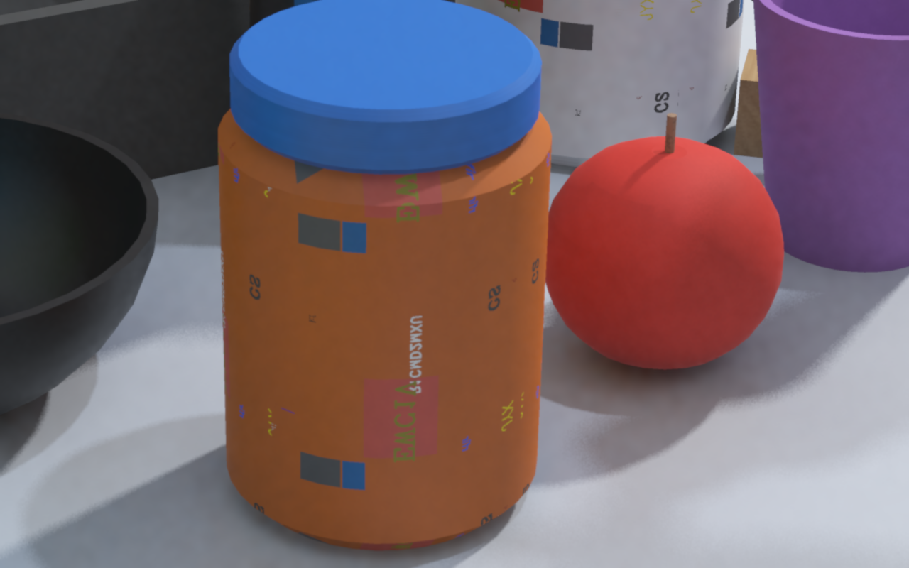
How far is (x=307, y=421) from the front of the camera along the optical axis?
21.07 inches

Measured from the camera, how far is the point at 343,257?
513mm

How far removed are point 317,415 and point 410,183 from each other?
6.0cm

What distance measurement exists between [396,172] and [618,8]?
0.22 meters

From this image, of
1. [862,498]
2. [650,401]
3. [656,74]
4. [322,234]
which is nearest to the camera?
[322,234]

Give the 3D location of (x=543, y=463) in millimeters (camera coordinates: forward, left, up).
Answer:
(589, -22, -44)

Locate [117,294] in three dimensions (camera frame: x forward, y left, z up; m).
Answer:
(0.578, 0.081, -0.002)

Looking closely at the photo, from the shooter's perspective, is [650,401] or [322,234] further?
[650,401]

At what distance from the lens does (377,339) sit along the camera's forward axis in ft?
1.71

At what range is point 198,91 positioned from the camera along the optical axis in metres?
0.72

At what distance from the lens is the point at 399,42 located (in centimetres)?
53.3

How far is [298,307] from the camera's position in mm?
522

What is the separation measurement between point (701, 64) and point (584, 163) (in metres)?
0.12

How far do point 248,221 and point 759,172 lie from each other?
0.842 feet

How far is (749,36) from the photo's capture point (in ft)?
2.74

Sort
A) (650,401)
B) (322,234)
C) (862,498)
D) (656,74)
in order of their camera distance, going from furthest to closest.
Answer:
1. (656,74)
2. (650,401)
3. (862,498)
4. (322,234)

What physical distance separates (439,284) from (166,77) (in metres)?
0.22

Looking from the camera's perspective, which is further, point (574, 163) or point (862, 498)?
point (574, 163)

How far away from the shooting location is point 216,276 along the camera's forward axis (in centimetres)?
67.0

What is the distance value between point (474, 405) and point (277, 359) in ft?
0.15

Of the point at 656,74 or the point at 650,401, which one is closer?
the point at 650,401

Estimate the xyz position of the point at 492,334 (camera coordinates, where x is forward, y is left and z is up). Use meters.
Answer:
(0.531, -0.008, -0.011)

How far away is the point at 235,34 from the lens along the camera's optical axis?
0.72m
